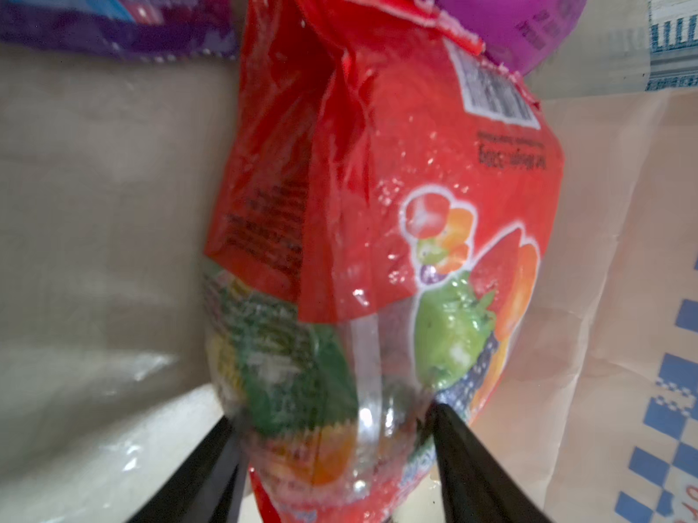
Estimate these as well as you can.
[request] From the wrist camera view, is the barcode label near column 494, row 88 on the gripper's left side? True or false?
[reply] false
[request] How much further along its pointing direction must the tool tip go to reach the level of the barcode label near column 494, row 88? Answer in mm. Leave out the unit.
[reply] 34
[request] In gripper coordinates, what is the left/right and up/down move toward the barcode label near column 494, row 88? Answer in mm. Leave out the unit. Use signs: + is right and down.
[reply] (46, -90)
